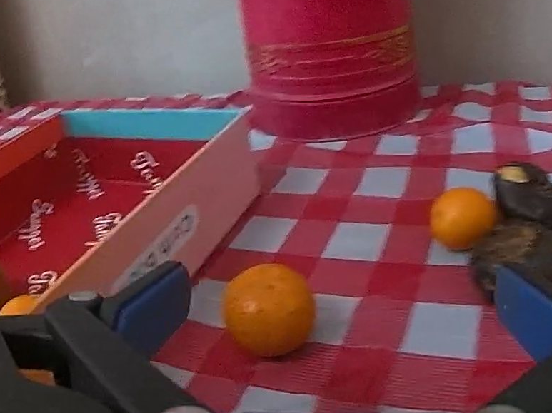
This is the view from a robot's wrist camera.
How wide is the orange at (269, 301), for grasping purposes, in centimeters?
3.6cm wide.

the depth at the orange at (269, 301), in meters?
Maybe 0.195m.

